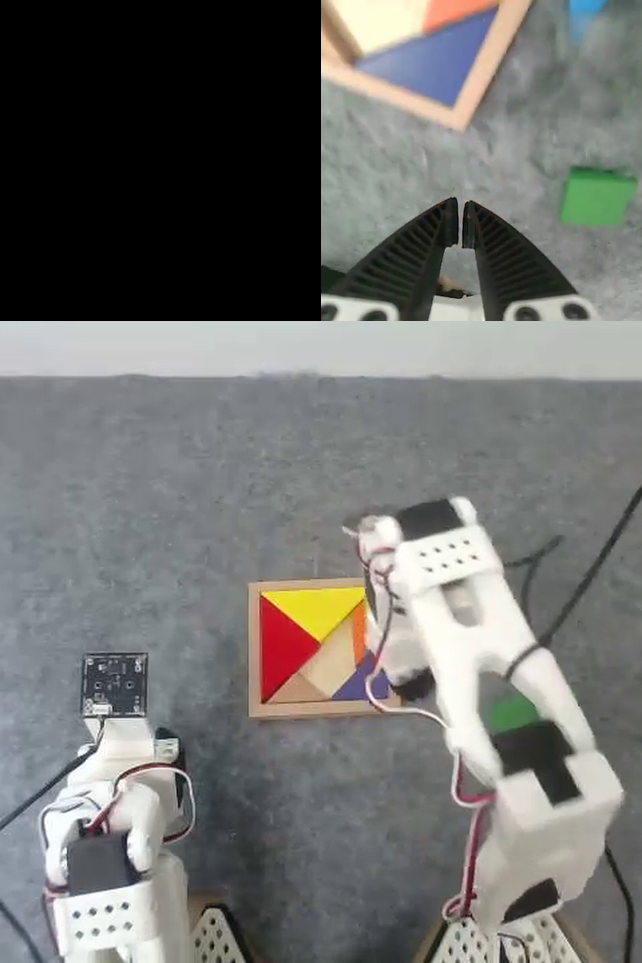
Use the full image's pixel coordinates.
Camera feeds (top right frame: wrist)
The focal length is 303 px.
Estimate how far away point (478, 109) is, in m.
0.156
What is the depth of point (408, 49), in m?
0.132
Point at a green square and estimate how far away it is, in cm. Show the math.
Location: (598, 195)
Opposite edges: (563, 193), (627, 203)
Apparent span = sqrt((627 - 563)^2 + (203 - 193)^2) = 65 px
Actual span ≈ 3.7 cm
Depth = focal length * actual span / apparent span = 303 * 3.7 / 65 = 17.2 cm
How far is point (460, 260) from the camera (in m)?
0.244
